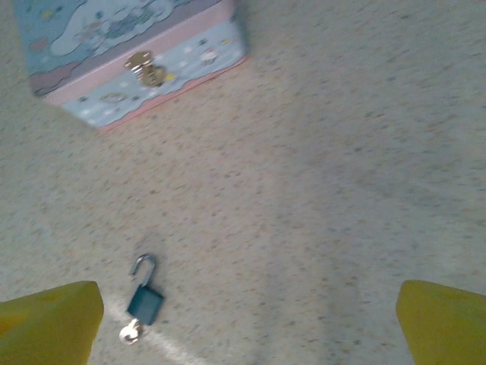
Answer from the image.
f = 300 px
What's the depth to the gold clasp in meters?
about 0.234 m
What's the depth to the silver key in meters?
about 0.245 m
How far should you strafe to line up with the padlock in meters?
left 0.083 m
How far must I push the gripper forward so the fingertips line up with the padlock in meters?
about 0.106 m
to reach the silver key do the jaws go right? Reply YES or NO.
NO
How far apart sideways are the gripper tips and the gold clasp, and in what direction in meters?
left 0.081 m
